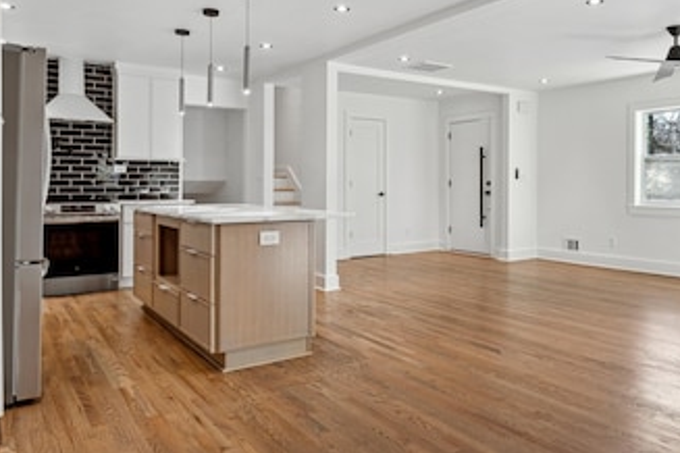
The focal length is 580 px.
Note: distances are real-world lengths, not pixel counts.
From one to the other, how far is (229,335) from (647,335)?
9.72 ft

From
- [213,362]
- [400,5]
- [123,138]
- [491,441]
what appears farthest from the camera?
[123,138]

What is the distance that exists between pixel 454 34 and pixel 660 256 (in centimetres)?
401

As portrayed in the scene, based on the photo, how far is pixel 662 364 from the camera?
3443 millimetres

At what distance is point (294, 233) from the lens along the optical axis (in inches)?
150

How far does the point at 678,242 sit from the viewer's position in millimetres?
6613

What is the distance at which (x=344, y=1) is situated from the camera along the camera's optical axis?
14.6ft

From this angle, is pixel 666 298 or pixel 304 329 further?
pixel 666 298

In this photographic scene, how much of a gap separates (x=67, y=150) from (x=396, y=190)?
4500mm

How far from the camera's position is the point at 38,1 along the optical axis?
15.5ft

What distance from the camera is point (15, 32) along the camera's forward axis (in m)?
5.73

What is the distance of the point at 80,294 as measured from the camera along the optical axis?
631 centimetres

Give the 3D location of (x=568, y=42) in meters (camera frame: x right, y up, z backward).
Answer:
(2.23, 1.79, -5.35)

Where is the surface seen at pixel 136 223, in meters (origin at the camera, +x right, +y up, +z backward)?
(-1.69, 0.04, -5.19)

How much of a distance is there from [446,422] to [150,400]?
152 cm

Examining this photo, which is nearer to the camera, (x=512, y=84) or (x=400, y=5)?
(x=400, y=5)

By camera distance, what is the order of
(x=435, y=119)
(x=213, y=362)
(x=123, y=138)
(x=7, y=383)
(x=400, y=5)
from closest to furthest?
(x=7, y=383), (x=213, y=362), (x=400, y=5), (x=123, y=138), (x=435, y=119)

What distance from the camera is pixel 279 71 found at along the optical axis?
7.27 metres

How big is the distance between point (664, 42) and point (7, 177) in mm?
5478

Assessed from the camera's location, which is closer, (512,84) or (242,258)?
(242,258)

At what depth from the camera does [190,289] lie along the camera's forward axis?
3956mm

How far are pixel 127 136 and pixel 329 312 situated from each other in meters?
3.46

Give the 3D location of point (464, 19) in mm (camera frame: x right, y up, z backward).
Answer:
(1033, 1691, -4593)
